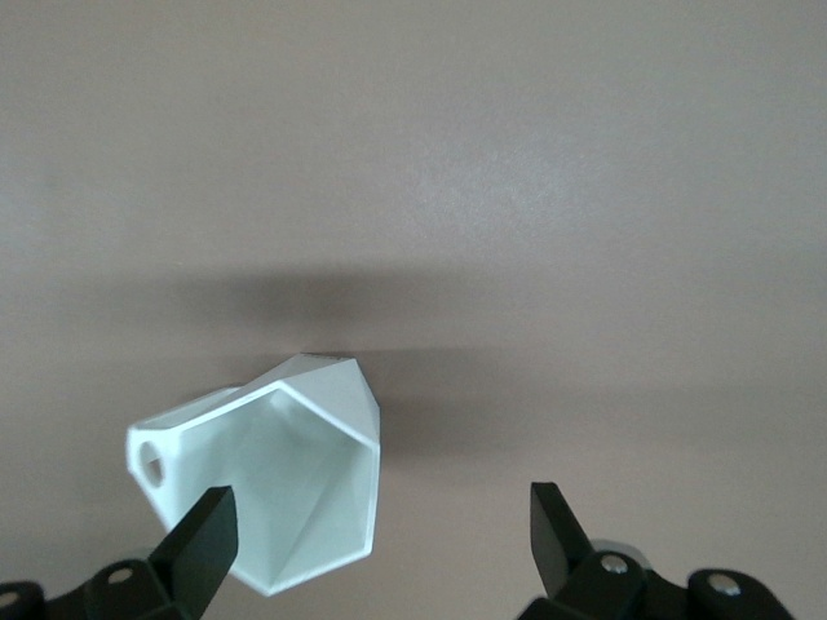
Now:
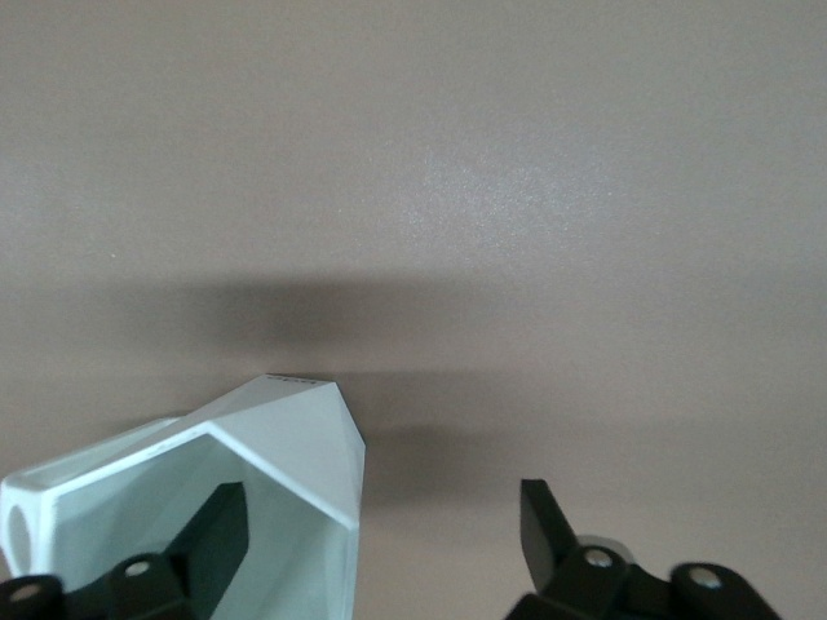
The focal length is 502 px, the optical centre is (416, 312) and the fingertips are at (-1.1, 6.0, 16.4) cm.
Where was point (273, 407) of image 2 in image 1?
[316, 374]
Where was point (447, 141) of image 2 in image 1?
[447, 154]
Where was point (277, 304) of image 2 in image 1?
[307, 295]
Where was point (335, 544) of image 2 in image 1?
[361, 471]
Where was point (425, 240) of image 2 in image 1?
[433, 236]
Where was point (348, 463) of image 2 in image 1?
[371, 414]
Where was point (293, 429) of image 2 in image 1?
[329, 390]
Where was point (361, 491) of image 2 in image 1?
[379, 436]
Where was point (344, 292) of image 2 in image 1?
[363, 283]
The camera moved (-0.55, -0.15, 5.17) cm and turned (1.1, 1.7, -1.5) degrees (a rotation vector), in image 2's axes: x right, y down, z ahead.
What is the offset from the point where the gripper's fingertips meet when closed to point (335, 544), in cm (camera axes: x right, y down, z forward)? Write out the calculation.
Match in image 1: (361, 471)
Lens distortion: small
With the camera's turn undone = (361, 471) rotated by (-1.1, -1.7, 1.5) degrees = (341, 481)
Parallax in y = 481 - 544 = -63 px
Pixels from centre = 481 - 312 = 169 px
Depth = (focal length * move down - pixels from centre * move ahead) / parallax = (502 * (-0.15) - 169 * 5.17) / (-63) = (-75.3 - 873.73) / (-63) = -949.03 / (-63) = 15.1 cm
Right of the camera = (x - centre x) * depth / focal length = (335 - 416) * 15.1 / 502 = -2.4 cm
Down from the camera = (y - centre y) * depth / focal length = (544 - 312) * 15.1 / 502 = 7.0 cm
From the fingertips = (right, down, depth) - fingertips = (-2.4, 7.0, 15.1) - (-1.1, 6.0, 16.4) = (-1.3, 1.0, -1.3) cm
Between the fingers? yes
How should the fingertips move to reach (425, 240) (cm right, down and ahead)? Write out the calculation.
Match in image 1: (433, 236)
Lens distortion: small
With the camera's turn undone = (433, 236) rotated by (-1.1, -1.7, 1.5) degrees = (420, 246)
Parallax in y = 246 - 240 = 6 px, too small to triangulate
Depth ≈ 20.9 cm
Right of the camera = (x - centre x) * depth / focal length = (425 - 416) * 20.9 / 502 = 0.4 cm
Down from the camera = (y - centre y) * depth / focal length = (240 - 312) * 20.9 / 502 = -3.0 cm
From the fingertips = (right, down, depth) - fingertips = (0.4, -3.0, 20.9) - (-1.1, 6.0, 16.4) = (1.5, -9.0, 4.5) cm
Between the fingers? no
